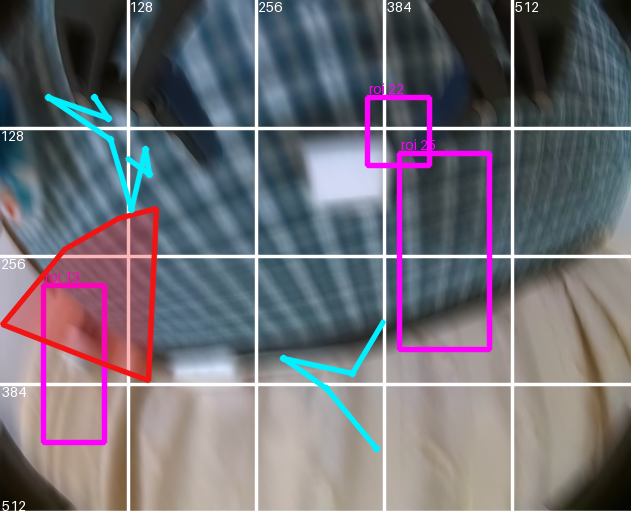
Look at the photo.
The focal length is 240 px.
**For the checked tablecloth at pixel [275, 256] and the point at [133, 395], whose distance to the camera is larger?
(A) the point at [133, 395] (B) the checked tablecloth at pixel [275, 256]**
(A) the point at [133, 395]

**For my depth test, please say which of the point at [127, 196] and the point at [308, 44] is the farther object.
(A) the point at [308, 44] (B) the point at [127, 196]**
(B) the point at [127, 196]

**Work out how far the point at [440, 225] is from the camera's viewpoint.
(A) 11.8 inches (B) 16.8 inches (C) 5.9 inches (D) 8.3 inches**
(D) 8.3 inches

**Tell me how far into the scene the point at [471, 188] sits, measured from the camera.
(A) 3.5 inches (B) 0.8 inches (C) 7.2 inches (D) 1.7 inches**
(C) 7.2 inches

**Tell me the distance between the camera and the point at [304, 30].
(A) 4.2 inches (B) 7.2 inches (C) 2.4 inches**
(A) 4.2 inches

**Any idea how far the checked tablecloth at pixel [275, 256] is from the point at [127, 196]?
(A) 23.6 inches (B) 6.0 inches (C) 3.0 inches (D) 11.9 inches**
(B) 6.0 inches

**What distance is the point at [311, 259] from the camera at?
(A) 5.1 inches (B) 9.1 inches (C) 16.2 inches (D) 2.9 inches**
(B) 9.1 inches

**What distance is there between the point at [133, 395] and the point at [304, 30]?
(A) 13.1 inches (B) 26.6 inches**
(B) 26.6 inches

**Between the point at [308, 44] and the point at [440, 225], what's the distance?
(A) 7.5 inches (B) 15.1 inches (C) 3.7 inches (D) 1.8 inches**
(A) 7.5 inches

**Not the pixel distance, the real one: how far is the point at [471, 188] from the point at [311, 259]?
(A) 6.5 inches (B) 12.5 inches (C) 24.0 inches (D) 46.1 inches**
(A) 6.5 inches

